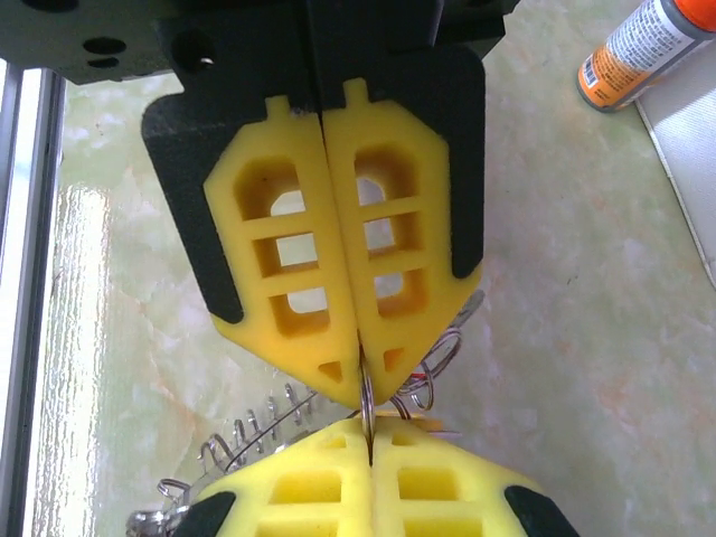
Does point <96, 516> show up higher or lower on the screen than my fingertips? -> Point <96, 516> is lower in the image.
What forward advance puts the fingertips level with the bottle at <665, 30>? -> Still 266 millimeters.
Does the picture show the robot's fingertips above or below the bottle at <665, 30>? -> The robot's fingertips appear below the bottle at <665, 30> in the picture.
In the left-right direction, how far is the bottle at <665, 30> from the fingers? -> Something like 205 millimeters right.
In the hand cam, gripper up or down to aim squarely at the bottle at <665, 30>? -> Up.
